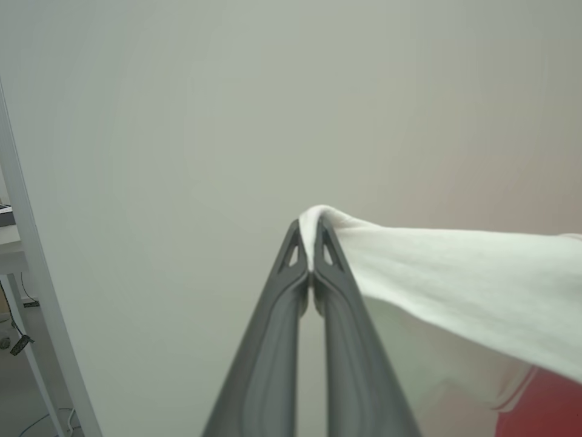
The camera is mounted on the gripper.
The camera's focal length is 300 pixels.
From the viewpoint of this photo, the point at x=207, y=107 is 32.4 cm away.
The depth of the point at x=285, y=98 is 30.8 cm.
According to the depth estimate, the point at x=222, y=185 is 35.7 cm from the camera.
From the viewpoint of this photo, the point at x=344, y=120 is 30.4 cm away.
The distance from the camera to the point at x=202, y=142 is 34.0 cm.
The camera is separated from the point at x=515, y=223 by 29.1 cm.
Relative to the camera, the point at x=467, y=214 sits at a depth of 29.4 cm.
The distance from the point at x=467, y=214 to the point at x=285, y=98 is 22.2 cm.
